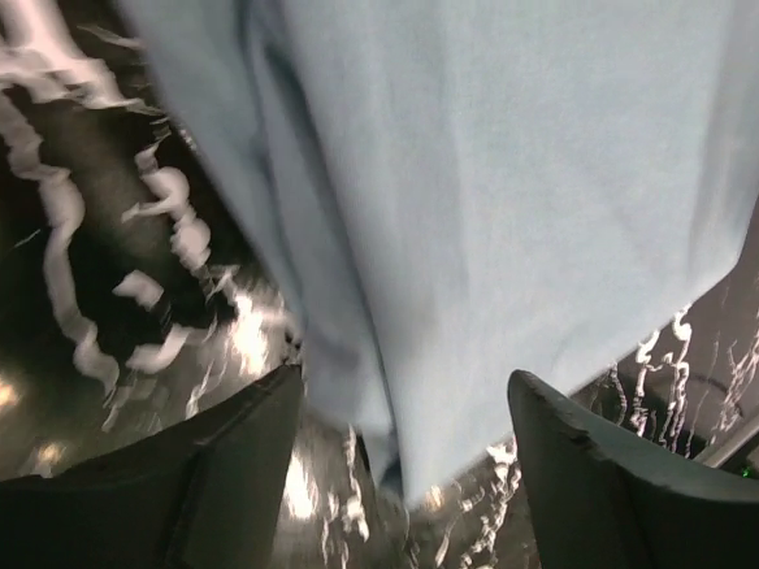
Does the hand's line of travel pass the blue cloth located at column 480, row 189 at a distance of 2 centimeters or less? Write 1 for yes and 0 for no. 0
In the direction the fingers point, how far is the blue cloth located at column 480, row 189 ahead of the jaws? Approx. 51 millimeters.
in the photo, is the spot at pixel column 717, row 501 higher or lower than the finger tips Lower.
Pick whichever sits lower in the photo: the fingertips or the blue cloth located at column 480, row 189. The fingertips.
